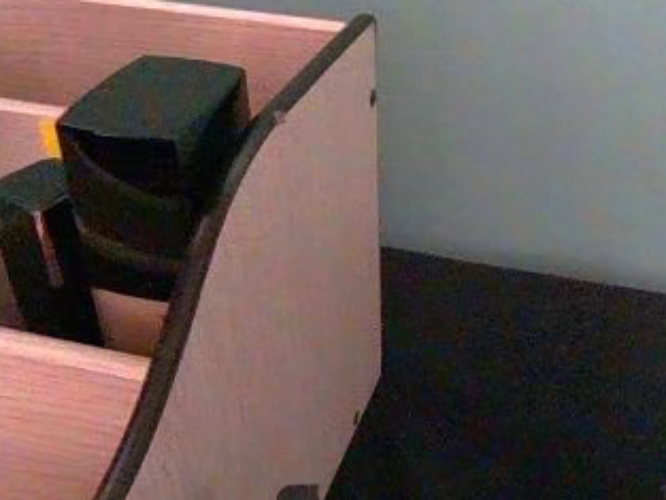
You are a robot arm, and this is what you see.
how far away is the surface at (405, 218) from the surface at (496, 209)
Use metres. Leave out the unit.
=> 0.044
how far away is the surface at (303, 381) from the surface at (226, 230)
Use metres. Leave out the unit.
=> 0.073
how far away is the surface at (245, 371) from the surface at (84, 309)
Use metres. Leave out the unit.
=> 0.043
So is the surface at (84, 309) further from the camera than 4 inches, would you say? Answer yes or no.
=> Yes.
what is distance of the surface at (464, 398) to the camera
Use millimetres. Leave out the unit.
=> 302
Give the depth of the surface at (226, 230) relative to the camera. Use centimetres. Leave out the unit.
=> 17.3
